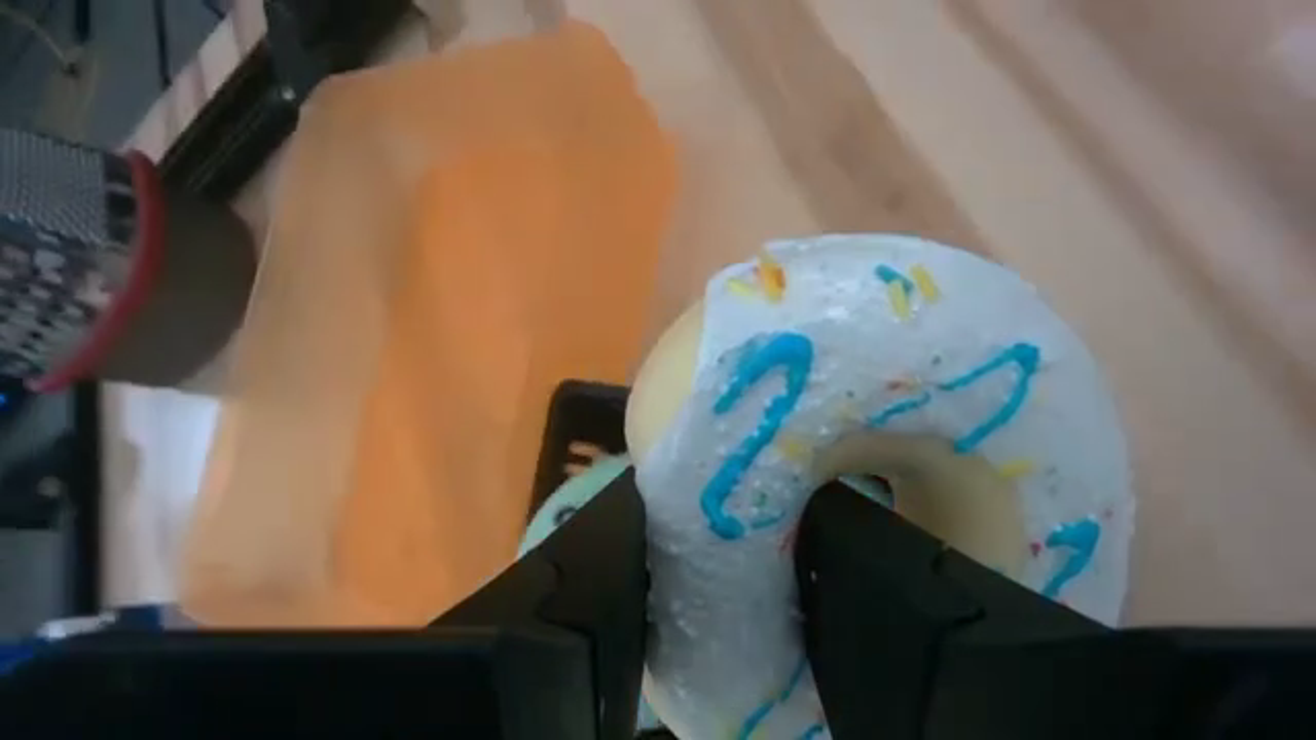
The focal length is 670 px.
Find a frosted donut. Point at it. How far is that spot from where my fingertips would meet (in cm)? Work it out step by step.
Where the fingertips would meet: at (724, 492), depth ≈ 11.0 cm
Frosted donut: at (885, 473), depth ≈ 9.5 cm
Ahead = object depth - fingertip depth = 9.5 - 11.0 = -1.5 cm
Right of the fingertips ≈ 2.2 cm
Down from the fingertips ≈ -0.5 cm
Distance = √(ahead² + right² + down²) = √((-1.5)² + 2.2² + (-0.5)²) = 2.7 cm
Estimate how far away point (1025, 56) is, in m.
0.226
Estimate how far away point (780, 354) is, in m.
0.083
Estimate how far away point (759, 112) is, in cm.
27.6
